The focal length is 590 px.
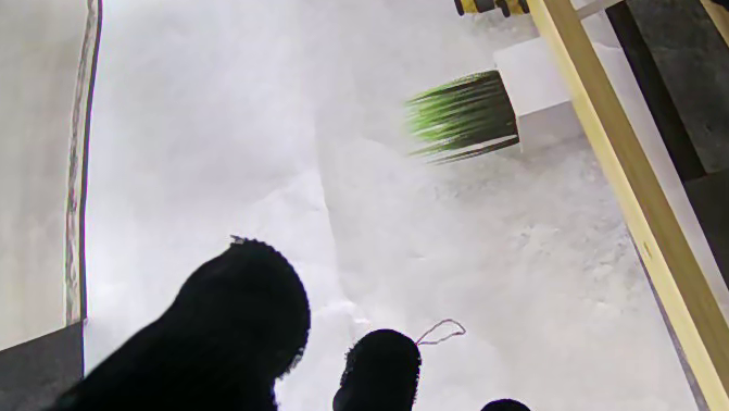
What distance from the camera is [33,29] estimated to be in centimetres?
84.2

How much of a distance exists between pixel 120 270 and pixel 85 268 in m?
0.043

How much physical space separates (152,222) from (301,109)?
0.665ft

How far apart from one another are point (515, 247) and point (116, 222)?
0.433 metres

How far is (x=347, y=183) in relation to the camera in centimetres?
62.0

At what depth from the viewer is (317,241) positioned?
0.604 metres

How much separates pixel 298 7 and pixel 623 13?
36.9 centimetres

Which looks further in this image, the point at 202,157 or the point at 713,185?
the point at 202,157

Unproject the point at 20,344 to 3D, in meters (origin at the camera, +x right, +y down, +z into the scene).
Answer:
(-0.360, 0.147, 0.648)

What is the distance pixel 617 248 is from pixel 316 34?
414 millimetres

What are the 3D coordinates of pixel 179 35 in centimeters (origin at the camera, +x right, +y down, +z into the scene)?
(-22.4, -20.7, 76.3)

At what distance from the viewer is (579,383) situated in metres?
0.482

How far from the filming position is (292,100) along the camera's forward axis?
678mm

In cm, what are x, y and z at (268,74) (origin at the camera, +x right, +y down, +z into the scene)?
(-10.7, -14.9, 70.3)

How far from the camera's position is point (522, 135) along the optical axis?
0.582 m

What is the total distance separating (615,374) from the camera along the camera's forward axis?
0.475m

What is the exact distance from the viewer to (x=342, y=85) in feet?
2.190

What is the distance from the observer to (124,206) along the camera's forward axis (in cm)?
68.4

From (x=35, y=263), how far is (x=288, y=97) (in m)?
0.335
